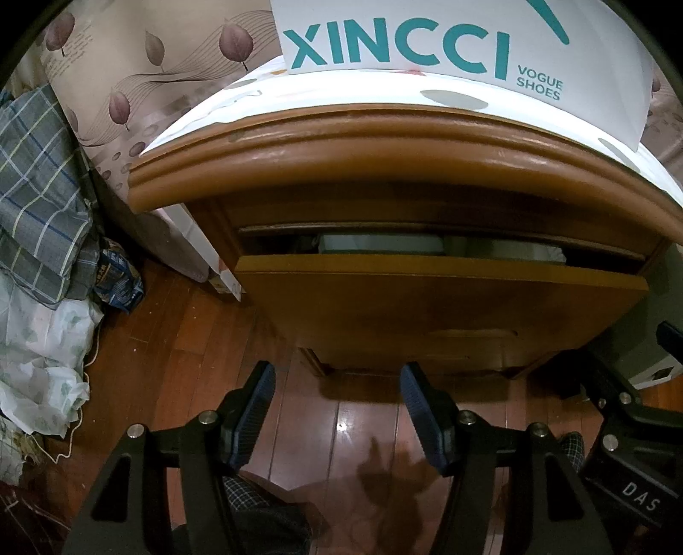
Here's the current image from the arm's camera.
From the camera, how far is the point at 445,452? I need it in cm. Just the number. 6.3
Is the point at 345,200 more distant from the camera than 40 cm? No.
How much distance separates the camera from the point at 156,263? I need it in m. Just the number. 0.789
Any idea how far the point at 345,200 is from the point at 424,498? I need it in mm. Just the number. 510
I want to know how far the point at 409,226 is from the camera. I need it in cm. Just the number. 18.1
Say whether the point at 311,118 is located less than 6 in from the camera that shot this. Yes.
